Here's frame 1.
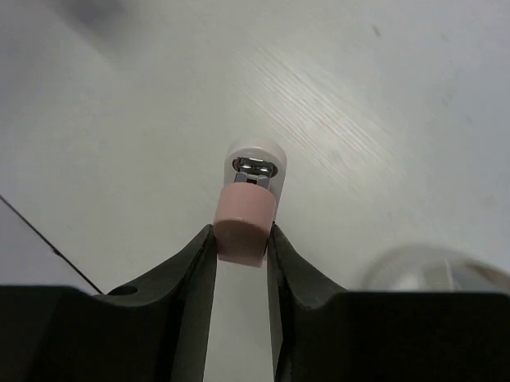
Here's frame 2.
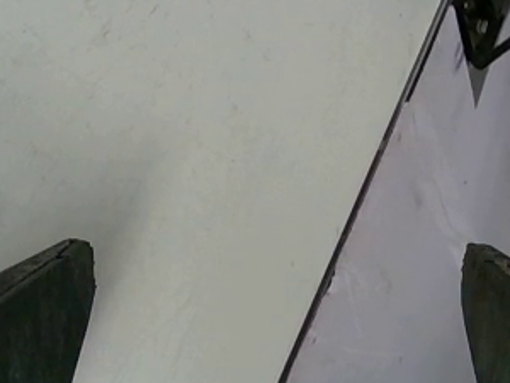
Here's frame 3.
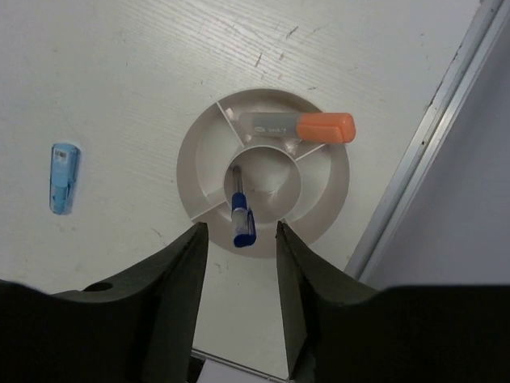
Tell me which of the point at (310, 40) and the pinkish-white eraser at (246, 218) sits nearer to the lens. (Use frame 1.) the pinkish-white eraser at (246, 218)
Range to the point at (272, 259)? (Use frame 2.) approx. 13.2 inches
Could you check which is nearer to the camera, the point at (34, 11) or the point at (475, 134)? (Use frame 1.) the point at (475, 134)
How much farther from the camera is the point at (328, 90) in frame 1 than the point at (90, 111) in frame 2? 6.1 inches
